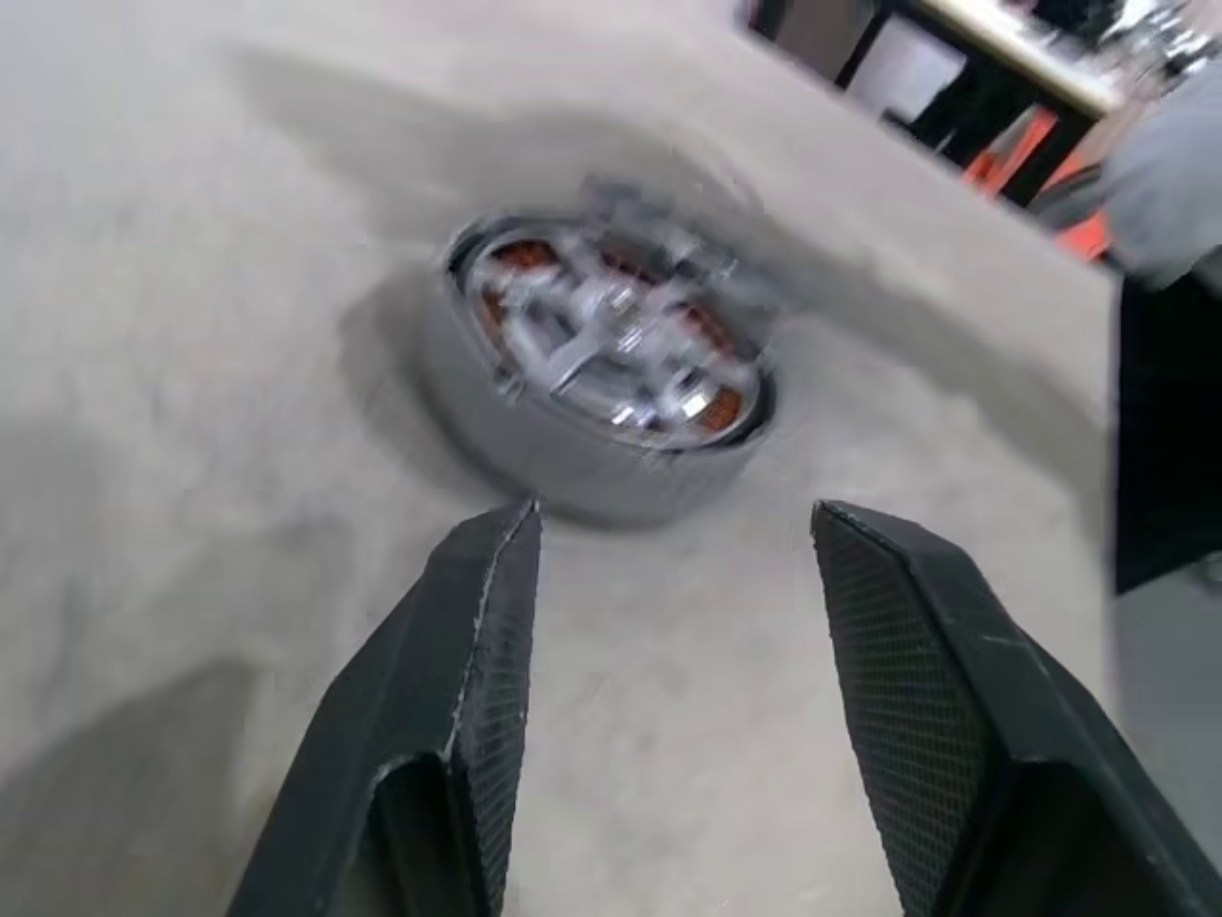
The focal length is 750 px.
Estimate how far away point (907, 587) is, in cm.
7.6
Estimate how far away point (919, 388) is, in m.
0.328
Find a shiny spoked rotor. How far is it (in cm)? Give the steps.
Position in the image: (600, 319)
Edges: (464, 296), (760, 371)
Size in the image = √((760 - 464)² + (371 - 296)²) = 305 px
True size ≈ 9.0 cm
Distance from the camera = focal length × true size / size in the image = 750 × 9.0 / 305 = 22.1 cm
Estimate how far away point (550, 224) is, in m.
0.231
